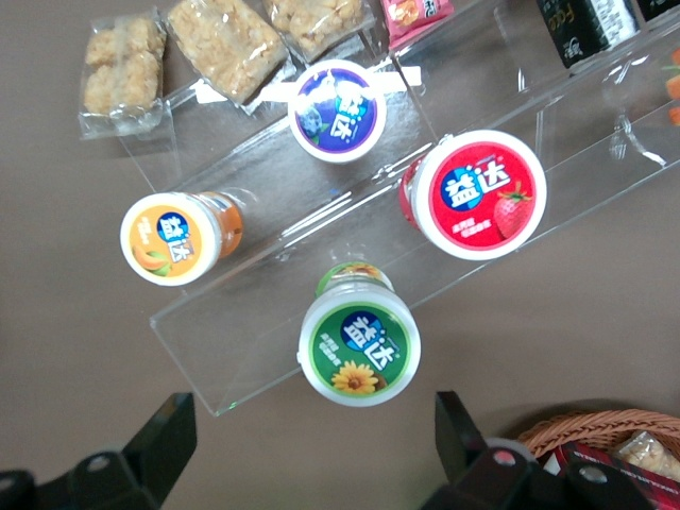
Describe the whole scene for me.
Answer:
Four small round containers with white-rimmed lids, in blue, red, orange and green, are on and around a clear plastic rack above a greyish-brown surface. Wrapped snacks and other packages are near the top, and part of a woven basket holding more packages is at the lower right. Black gripper parts show along the bottom edge.
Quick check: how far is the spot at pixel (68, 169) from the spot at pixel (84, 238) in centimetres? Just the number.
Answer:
6.9
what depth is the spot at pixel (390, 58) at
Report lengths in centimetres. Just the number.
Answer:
29.9
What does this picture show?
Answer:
It shows a gripper's view of colourful round containers and wrapped snacks on and around a clear plastic rack.
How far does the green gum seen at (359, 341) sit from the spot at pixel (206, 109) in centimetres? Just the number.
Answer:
30.4
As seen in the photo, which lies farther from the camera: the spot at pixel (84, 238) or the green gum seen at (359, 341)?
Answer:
spot at pixel (84, 238)
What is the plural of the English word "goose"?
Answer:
The plural of "goose" is "geese".
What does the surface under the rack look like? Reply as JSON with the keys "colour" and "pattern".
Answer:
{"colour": "greyish brown", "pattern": "plain"}
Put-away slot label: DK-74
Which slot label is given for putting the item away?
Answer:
The put-away slot label is DK-74.
